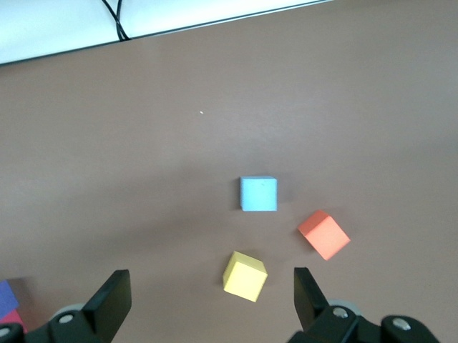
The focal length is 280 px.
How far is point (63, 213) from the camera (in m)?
0.544
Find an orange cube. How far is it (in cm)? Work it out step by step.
Location: (320, 229)
Edge pixels: (310, 217), (338, 250)
Apparent size = sqrt((338 - 310)**2 + (250 - 217)**2) = 43 px
Actual size ~ 8.1 cm
Distance from the camera = focal length * actual size / apparent size = 280 * 8.1 / 43 = 52.7 cm
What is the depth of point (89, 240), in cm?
55.0
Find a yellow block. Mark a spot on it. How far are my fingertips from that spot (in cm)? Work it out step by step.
Where the fingertips would meet: at (212, 273), depth ~ 16.4 cm
Yellow block: at (245, 273), depth ~ 51.1 cm
Forward = object depth - fingertip depth = 51.1 - 16.4 = 34.7 cm
Right of the fingertips ~ 3.9 cm
Down from the fingertips ~ 12.7 cm
Total distance = sqrt(forward**2 + right**2 + down**2) = sqrt(34.7**2 + 3.9**2 + 12.7**2) = 37.2 cm
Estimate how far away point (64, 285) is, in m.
0.554
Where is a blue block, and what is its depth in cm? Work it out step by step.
Location: (258, 189)
Edge pixels: (240, 193), (276, 193)
Apparent size = 276 - 240 = 36 px
Actual size ~ 6.5 cm
Distance from the camera = focal length * actual size / apparent size = 280 * 6.5 / 36 = 50.6 cm
